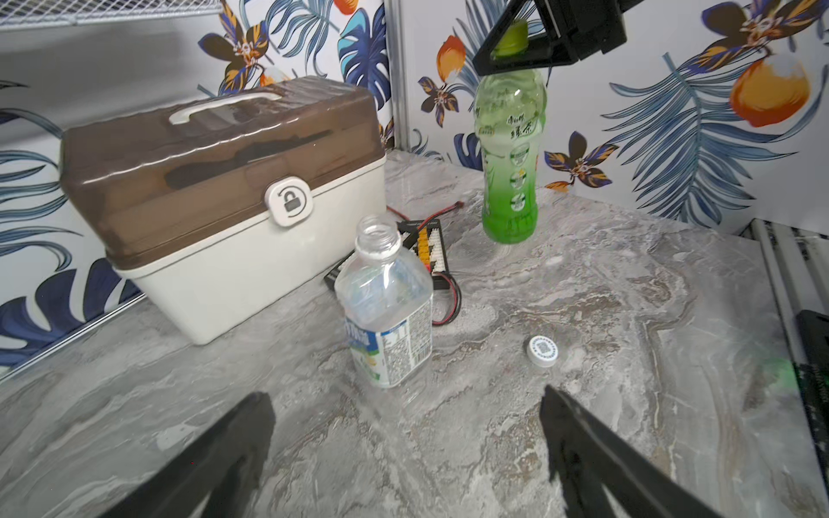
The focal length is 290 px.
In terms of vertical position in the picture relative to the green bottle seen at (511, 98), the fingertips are further down.
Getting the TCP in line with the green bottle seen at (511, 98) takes 4 inches right and 3 inches up.
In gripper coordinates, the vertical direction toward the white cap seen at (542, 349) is down.
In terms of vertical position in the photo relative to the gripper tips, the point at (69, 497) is further down.
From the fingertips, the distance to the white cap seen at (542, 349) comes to 11 inches.
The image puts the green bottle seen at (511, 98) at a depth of 11 inches.
